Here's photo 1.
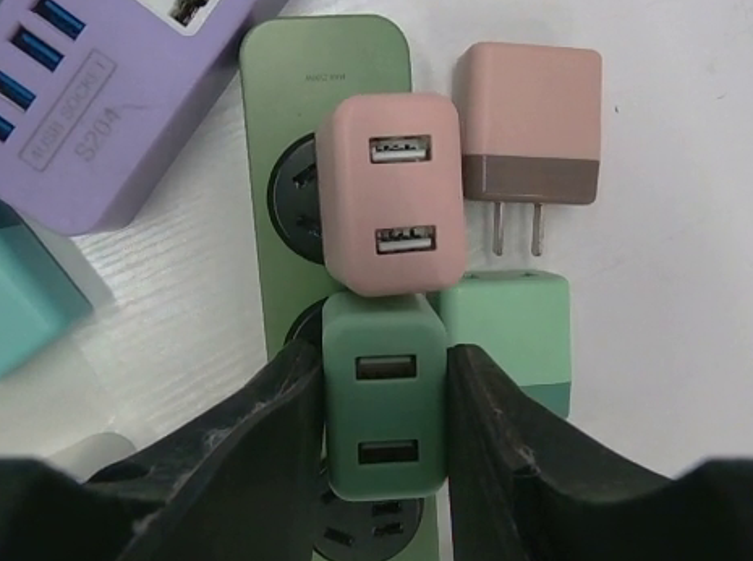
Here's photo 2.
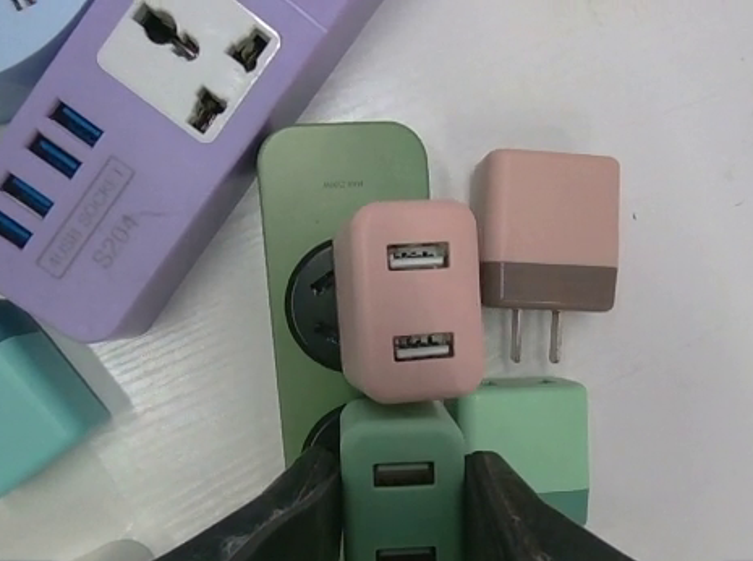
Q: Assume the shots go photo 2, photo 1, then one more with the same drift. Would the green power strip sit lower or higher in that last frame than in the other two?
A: higher
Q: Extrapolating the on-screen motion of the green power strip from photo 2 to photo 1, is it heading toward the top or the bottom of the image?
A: the top
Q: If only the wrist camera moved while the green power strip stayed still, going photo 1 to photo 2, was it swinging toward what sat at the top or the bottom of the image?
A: the top
